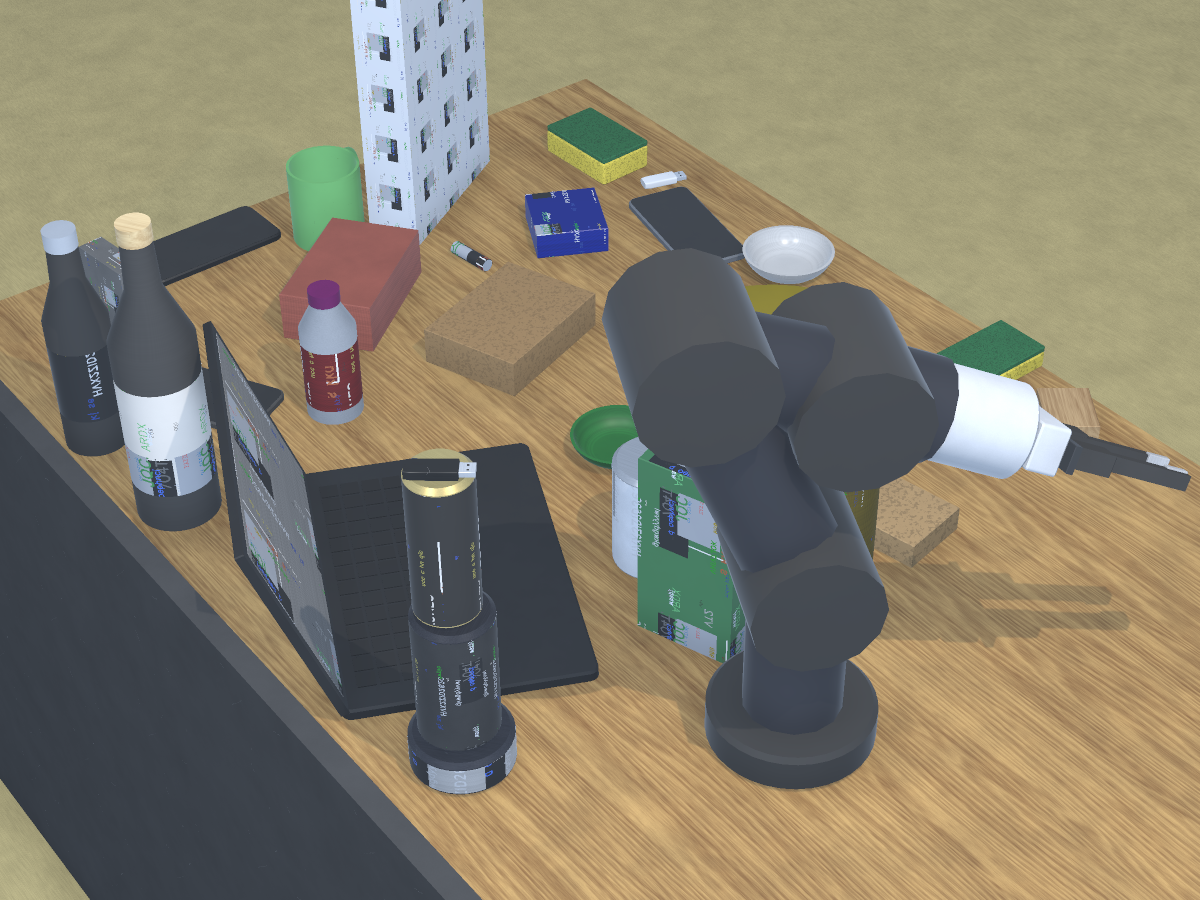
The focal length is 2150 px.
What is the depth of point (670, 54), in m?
3.884
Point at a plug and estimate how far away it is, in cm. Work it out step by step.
Position in the image: (437, 469)
Edge pixels: (402, 469), (475, 469)
Span in the image = 475 − 402 = 73 px
Real span ≈ 5.1 cm
Distance from the camera = focal length × real span / span in the image = 2150 × 5.1 / 73 = 150.2 cm
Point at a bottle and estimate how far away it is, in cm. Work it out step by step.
Position in the image: (160, 391)
Edge pixels: (113, 379), (200, 364)
Span in the image = √((200 − 113)² + (379 − 364)²) = 88 px
Real span ≈ 7.4 cm
Distance from the camera = focal length × real span / span in the image = 2150 × 7.4 / 88 = 180.8 cm
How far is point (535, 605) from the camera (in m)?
1.821
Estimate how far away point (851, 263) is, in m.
2.248
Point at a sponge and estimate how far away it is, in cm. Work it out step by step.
Position in the image: (597, 145)
Edge pixels: (557, 121), (637, 169)
Span in the image = √((637 − 557)² + (169 − 121)²) = 93 px
Real span ≈ 10.9 cm
Distance from the camera = focal length × real span / span in the image = 2150 × 10.9 / 93 = 252.0 cm
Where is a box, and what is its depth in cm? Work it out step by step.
Position in the image: (566, 223)
Edge pixels: (528, 226), (604, 218)
Span in the image = √((604 − 528)² + (226 − 218)²) = 76 px
Real span ≈ 8.1 cm
Distance from the camera = focal length × real span / span in the image = 2150 × 8.1 / 76 = 229.1 cm
